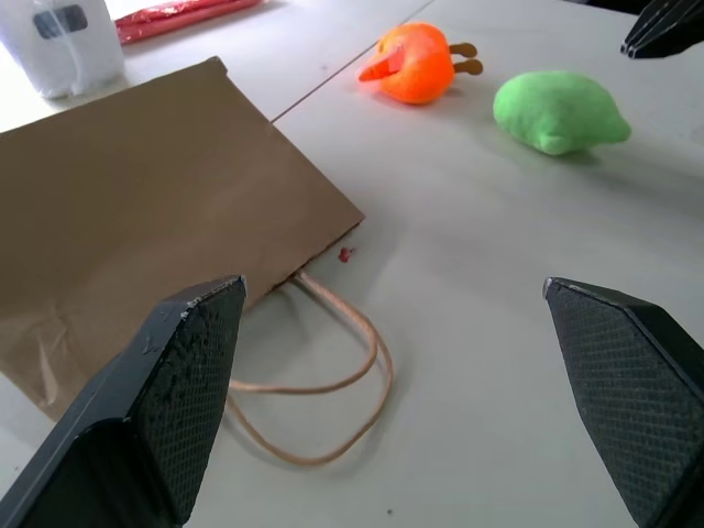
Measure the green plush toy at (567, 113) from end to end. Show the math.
Actual size ~ 9.7 cm
Opposite edges: (493, 113), (619, 113)
Size in pixels = 619 - 493 = 126 px
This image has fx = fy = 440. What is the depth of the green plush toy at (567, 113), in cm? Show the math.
Depth = focal length * actual size / size in pixels = 440 * 9.7 / 126 = 33.9 cm
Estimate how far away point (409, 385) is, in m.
0.221
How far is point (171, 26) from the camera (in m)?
0.491
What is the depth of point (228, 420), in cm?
20.7
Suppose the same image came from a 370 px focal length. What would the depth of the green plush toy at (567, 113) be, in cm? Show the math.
Depth = focal length * actual size / size in pixels = 370 * 9.7 / 126 = 28.5 cm
